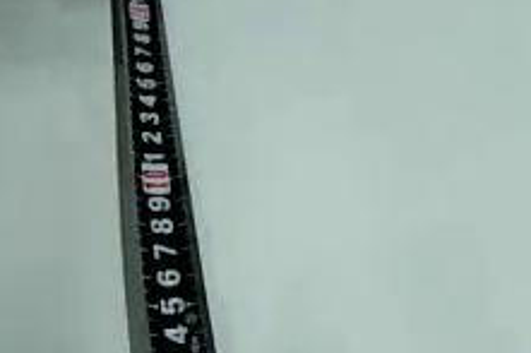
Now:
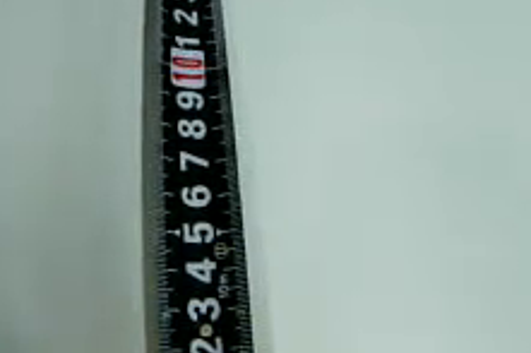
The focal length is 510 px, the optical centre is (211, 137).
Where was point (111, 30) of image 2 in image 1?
[88, 140]
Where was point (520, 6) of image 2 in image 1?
[436, 93]
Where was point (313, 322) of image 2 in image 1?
out of view
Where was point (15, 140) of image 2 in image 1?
[11, 234]
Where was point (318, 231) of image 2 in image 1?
[270, 297]
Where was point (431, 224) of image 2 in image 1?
[367, 284]
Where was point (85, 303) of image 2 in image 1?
out of view
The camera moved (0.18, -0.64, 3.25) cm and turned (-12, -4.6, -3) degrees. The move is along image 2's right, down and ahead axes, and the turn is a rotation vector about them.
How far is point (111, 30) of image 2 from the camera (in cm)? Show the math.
Same point in image 1: (88, 140)
Lens distortion: small
Corrected for the turn = (88, 140) rotated by (12, 4.6, 3) degrees = (131, 27)
Disparity in x = 131 - 111 = 20 px
Pixels from centre = 131 - 211 = -80 px
Depth = (focal length * move right - pixels from centre * move ahead) / disparity = (510 * 0.18 - (-80) * 3.25) / 20 = (91.8 - (-260)) / 20 = 351.8 / 20 = 17.6 cm
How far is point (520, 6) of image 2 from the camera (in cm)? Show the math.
Same point in image 1: (436, 93)
Lens distortion: too large to triangulate
Depth: about 17.2 cm
